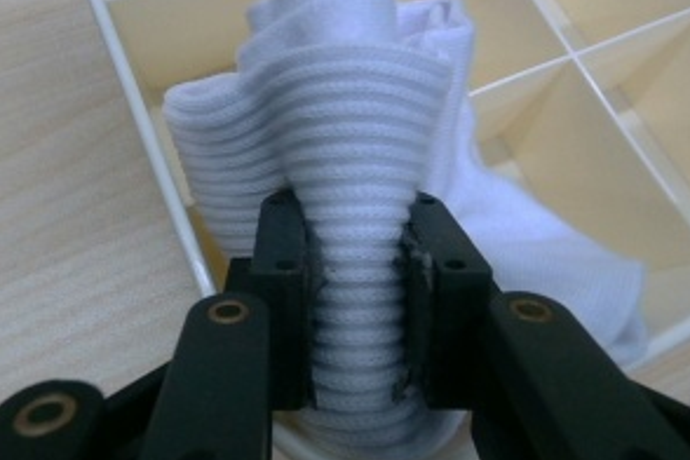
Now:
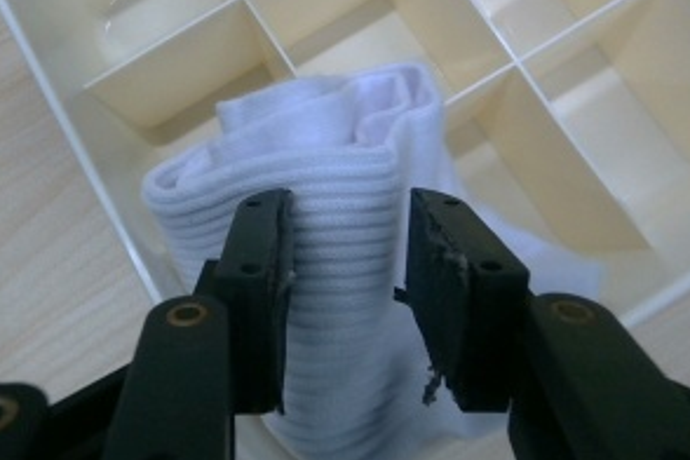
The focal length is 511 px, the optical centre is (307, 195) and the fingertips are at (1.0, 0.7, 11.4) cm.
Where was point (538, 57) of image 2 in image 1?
[596, 56]
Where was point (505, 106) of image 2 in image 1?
[548, 111]
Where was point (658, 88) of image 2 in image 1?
[682, 130]
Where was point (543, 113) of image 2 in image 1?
[602, 115]
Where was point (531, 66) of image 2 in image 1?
[588, 64]
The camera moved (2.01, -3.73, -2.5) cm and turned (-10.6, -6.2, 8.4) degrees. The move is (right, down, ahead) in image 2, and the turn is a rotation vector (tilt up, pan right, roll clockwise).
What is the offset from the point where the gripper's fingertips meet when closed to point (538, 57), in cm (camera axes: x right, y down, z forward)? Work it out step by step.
Match in image 1: (596, 56)
Lens distortion: small
Corrected for the turn = (596, 56) rotated by (10.6, 6.2, -8.4) degrees = (667, -120)
Disparity in y = -120 - 57 = -177 px
Pixels from centre = -120 - 195 = -315 px
Depth = (focal length · move down - pixels from centre · move ahead) / disparity = (511 · (-3.73) - (-315) · (-2.5)) / (-177) = (-1906.03 - 787.5) / (-177) = -2693.53 / (-177) = 15.2 cm
Right of the camera = (x - centre x) · depth / focal length = (538 - 307) · 15.2 / 511 = 6.9 cm
Down from the camera = (y - centre y) · depth / focal length = (57 - 195) · 15.2 / 511 = -4.1 cm
Offset = (right, down, depth) - fingertips = (6.9, -4.1, 15.2) - (1.0, 0.7, 11.4) = (5.9, -4.8, 3.8) cm
Between the fingers? no
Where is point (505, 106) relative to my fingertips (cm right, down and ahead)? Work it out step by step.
Match in image 1: (548, 111)
Lens distortion: small
Corrected for the turn = (548, 111) rotated by (10.6, 6.2, -8.4) degrees = (612, -42)
Disparity in y = -42 - 106 = -148 px
Pixels from centre = -42 - 195 = -237 px
Depth = (focal length · move down - pixels from centre · move ahead) / disparity = (511 · (-3.73) - (-237) · (-2.5)) / (-148) = (-1906.03 - 592.5) / (-148) = -2498.53 / (-148) = 16.9 cm
Right of the camera = (x - centre x) · depth / focal length = (505 - 307) · 16.9 / 511 = 6.5 cm
Down from the camera = (y - centre y) · depth / focal length = (106 - 195) · 16.9 / 511 = -2.9 cm
Offset = (right, down, depth) - fingertips = (6.5, -2.9, 16.9) - (1.0, 0.7, 11.4) = (5.5, -3.6, 5.5) cm
Between the fingers? no
